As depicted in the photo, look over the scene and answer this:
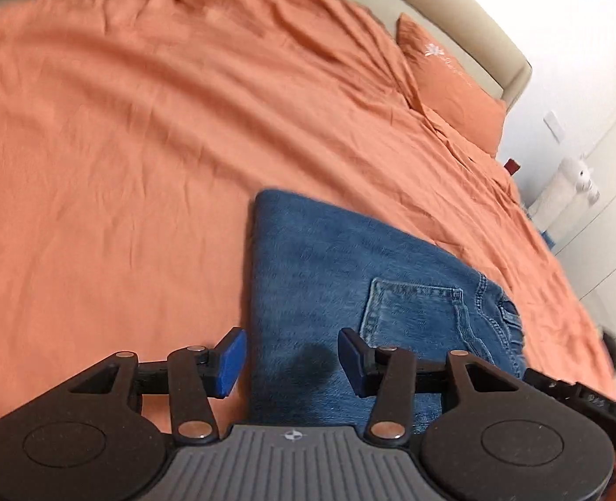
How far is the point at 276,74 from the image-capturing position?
19.71 inches

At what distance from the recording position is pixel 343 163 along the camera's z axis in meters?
0.395

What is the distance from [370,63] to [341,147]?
0.584m

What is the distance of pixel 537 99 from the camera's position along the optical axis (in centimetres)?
148.4

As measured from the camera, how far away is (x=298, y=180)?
0.312 meters

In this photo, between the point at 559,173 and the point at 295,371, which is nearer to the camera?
the point at 295,371

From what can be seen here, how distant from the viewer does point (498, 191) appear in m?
0.860

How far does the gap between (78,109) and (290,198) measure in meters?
0.199

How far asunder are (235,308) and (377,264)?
4.75 inches

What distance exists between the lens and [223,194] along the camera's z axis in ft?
0.809

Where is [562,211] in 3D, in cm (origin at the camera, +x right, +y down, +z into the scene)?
(167.8, -26.5, 166.9)

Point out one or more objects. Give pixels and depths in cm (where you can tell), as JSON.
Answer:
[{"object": "white plush toy", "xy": [572, 182]}, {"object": "orange bed cover", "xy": [93, 161], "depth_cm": 19.3}, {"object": "orange pillow", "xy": [452, 81], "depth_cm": 105.7}, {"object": "back pocket", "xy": [413, 314], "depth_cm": 24.2}]

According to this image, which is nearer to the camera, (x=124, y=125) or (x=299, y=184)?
(x=124, y=125)

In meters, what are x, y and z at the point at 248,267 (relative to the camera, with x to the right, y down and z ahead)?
(-0.040, 0.011, 0.219)

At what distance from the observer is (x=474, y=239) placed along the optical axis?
20.61 inches

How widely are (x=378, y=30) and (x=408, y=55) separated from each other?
267 millimetres

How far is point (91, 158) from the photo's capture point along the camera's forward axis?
192 millimetres
